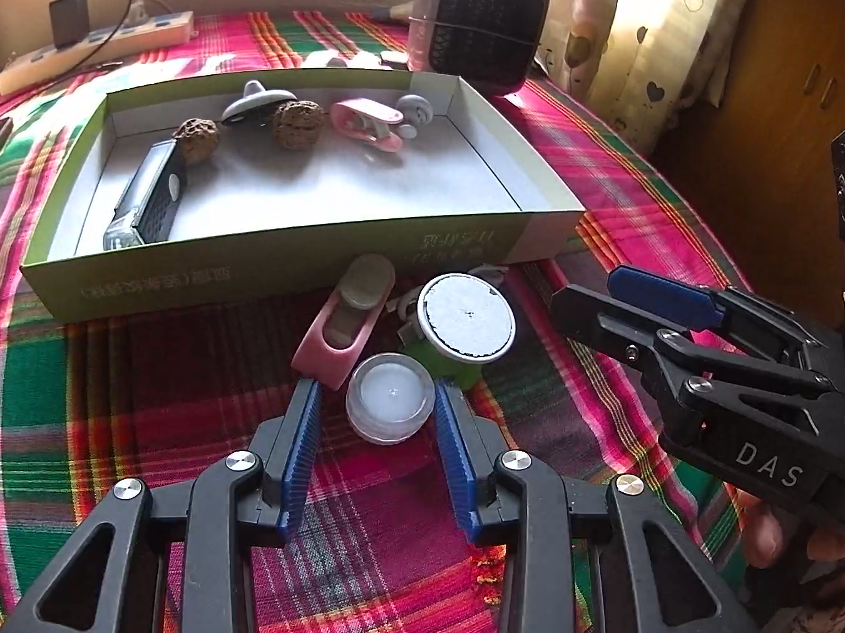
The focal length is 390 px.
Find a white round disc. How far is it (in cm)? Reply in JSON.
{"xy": [468, 318], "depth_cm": 12.1}
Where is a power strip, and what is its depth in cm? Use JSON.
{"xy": [96, 52], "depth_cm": 27.1}
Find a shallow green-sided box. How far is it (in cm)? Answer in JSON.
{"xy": [277, 264], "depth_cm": 13.2}
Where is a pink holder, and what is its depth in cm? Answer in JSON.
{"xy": [343, 330], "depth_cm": 12.3}
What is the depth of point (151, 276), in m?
0.117
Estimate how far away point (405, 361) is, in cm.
12.1
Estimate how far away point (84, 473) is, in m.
0.092
